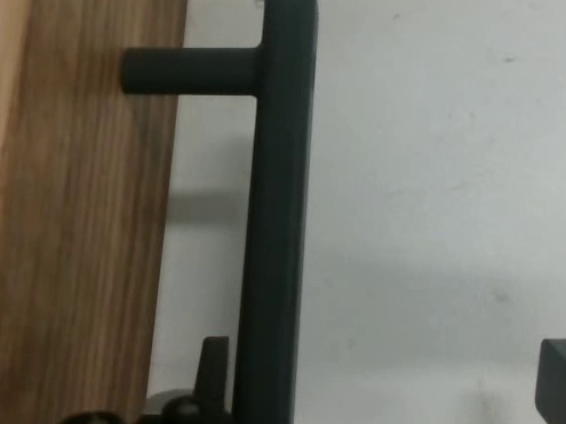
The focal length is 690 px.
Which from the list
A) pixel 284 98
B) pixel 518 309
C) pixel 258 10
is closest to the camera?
pixel 284 98

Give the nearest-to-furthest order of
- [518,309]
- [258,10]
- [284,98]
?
[284,98], [518,309], [258,10]

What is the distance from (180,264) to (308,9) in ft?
0.34

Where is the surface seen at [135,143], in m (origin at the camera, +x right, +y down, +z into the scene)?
(-0.047, -0.022, 0.219)

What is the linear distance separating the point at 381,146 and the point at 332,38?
0.05m

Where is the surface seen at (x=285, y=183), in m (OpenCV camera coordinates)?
(0.001, -0.007, 0.179)

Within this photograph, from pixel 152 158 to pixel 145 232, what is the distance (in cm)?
2.6

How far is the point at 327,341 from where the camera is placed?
236 millimetres

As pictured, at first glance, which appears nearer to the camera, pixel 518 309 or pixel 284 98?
pixel 284 98

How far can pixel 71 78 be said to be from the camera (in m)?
0.17

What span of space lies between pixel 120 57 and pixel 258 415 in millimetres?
110

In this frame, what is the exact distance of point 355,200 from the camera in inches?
9.75

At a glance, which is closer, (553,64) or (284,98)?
(284,98)

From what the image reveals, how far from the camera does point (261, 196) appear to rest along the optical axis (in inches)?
7.08

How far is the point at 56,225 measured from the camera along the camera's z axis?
16.5 centimetres

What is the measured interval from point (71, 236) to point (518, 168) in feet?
0.50

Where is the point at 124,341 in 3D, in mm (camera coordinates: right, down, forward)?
(-50, 40, 214)

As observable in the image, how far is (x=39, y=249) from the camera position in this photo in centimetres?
15.7

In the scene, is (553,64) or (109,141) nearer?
(109,141)

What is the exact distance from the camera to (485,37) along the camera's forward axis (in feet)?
0.84

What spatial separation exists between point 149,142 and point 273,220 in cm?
7.3

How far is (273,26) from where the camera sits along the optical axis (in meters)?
0.19

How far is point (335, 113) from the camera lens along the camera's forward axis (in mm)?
257
